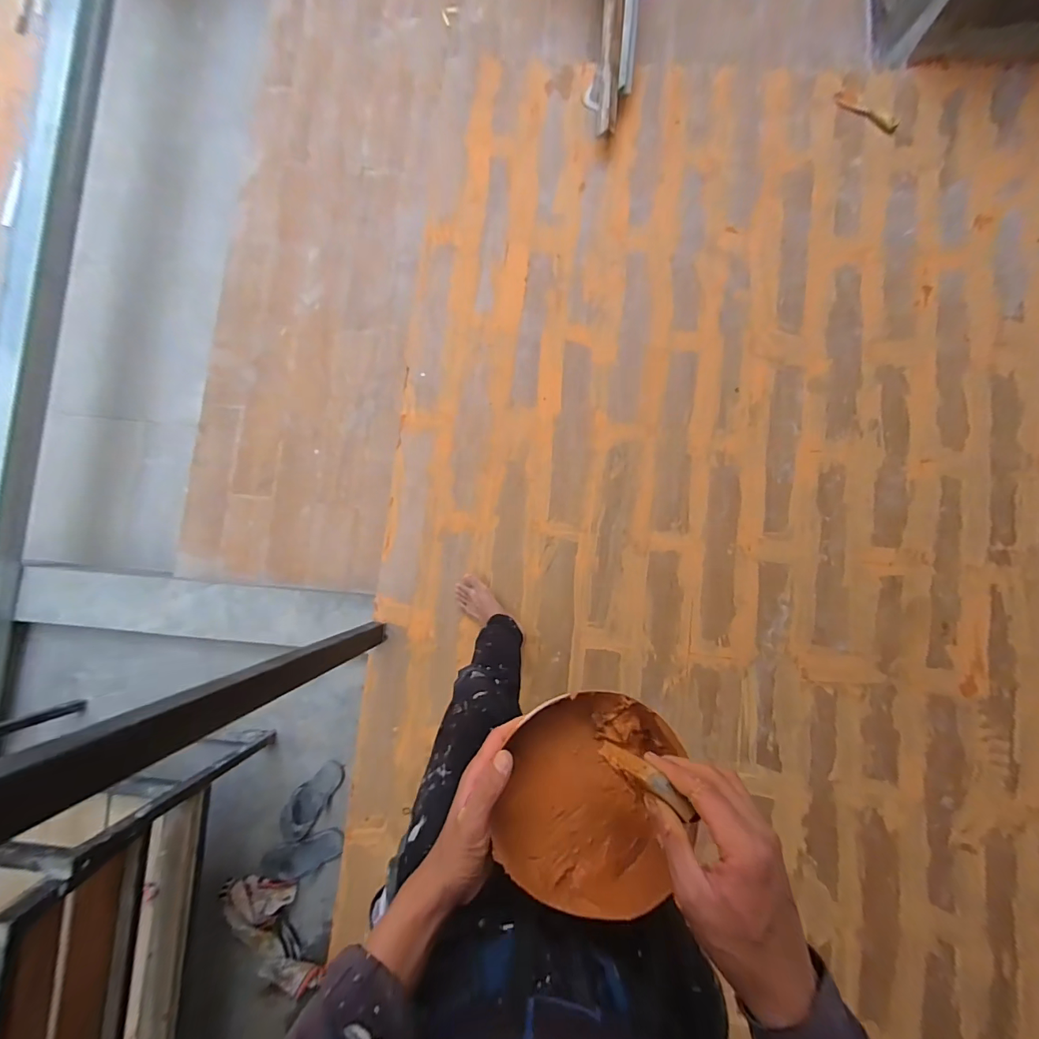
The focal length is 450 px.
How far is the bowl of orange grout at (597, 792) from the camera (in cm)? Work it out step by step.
Edge pixels: (588, 690), (586, 919)
True size parallel to the image plane ≈ 21.1 cm
Size in pixels = √((588 - 586)² + (919 - 690)²) = 229 px
Distance from the camera = focal length · true size / size in pixels = 450 · 21.1 / 229 = 41.5 cm
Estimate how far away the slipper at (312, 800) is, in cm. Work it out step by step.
Edge pixels: (338, 761), (283, 839)
True size parallel to the image plane ≈ 28.9 cm
Size in pixels = √((338 - 283)² + (839 - 761)²) = 95 px
Distance from the camera = focal length · true size / size in pixels = 450 · 28.9 / 95 = 136.9 cm
